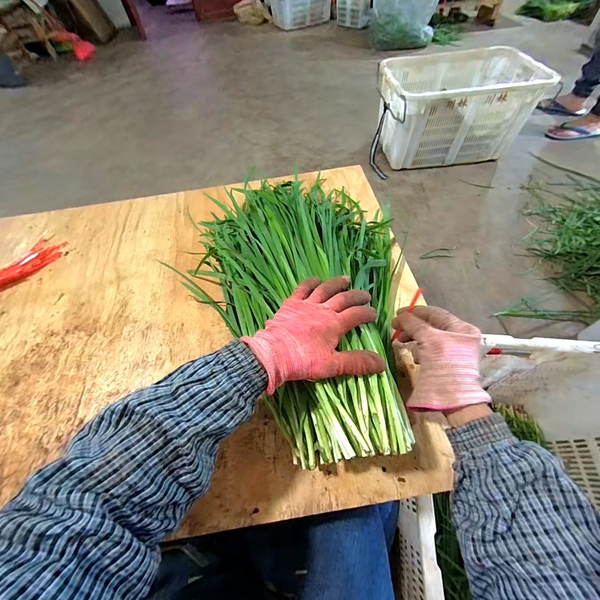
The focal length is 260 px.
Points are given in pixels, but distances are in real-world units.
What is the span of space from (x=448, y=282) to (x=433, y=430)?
0.858 m

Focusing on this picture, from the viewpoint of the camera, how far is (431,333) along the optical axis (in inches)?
11.32

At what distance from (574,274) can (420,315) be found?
1.148 m

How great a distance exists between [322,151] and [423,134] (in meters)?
0.572

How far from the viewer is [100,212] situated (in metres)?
0.561

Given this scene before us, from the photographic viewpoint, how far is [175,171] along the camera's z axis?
151.4 centimetres

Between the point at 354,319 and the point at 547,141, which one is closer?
the point at 354,319

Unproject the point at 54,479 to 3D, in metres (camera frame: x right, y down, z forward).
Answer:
(-0.170, 0.124, 0.180)

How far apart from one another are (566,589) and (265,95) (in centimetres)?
258.3

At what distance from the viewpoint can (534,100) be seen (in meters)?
1.140

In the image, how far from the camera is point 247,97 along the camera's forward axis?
1986 mm

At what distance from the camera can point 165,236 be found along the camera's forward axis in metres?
0.511

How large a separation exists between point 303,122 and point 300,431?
184.5 cm

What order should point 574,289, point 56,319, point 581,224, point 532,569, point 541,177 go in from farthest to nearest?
1. point 541,177
2. point 581,224
3. point 574,289
4. point 56,319
5. point 532,569

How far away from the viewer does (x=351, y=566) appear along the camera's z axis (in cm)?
30.6

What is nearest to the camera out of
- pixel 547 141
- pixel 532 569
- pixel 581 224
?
pixel 532 569

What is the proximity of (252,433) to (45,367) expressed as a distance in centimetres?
32.6

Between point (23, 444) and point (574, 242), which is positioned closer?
point (23, 444)

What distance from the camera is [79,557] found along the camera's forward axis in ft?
0.540

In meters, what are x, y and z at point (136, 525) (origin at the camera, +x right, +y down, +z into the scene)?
(-0.115, 0.159, 0.183)

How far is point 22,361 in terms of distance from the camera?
0.388 metres

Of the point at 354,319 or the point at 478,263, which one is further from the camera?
the point at 478,263

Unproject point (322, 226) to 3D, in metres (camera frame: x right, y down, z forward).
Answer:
(0.035, -0.113, 0.399)
